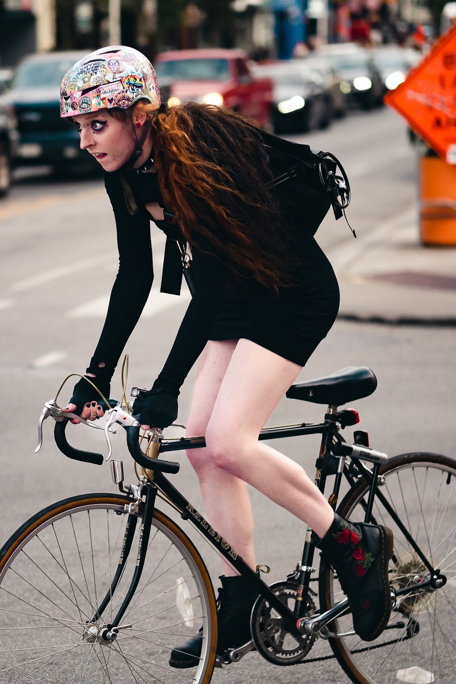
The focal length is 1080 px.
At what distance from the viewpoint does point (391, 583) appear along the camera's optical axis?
3314 millimetres

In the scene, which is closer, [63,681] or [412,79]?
[63,681]

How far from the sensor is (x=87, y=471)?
18.1ft

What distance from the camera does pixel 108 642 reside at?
291 centimetres

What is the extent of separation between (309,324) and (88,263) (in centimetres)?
921

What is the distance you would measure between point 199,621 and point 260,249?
105cm

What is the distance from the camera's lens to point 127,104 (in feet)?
9.24

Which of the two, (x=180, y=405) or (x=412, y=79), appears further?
(x=412, y=79)

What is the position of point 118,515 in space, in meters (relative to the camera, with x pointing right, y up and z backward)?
(-0.30, -0.47, -2.93)

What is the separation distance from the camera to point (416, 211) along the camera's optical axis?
16125 millimetres

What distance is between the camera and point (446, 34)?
9648mm

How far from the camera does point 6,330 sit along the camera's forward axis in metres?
8.76

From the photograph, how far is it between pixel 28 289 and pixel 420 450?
5635mm

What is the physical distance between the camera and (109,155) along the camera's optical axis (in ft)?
9.46

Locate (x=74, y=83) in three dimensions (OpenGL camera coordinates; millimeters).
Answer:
(-397, 669, -2803)

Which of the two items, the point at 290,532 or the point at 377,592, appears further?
the point at 290,532

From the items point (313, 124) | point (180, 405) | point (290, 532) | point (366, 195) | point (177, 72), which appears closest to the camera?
point (290, 532)

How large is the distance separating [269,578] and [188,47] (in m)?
45.9

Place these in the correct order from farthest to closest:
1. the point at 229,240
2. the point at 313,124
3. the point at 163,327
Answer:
the point at 313,124, the point at 163,327, the point at 229,240

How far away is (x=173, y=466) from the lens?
2.76 meters

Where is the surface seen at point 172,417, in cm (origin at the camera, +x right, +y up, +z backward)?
(-14, -19, -274)

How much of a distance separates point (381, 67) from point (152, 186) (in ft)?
131

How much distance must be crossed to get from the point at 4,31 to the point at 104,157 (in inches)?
1467
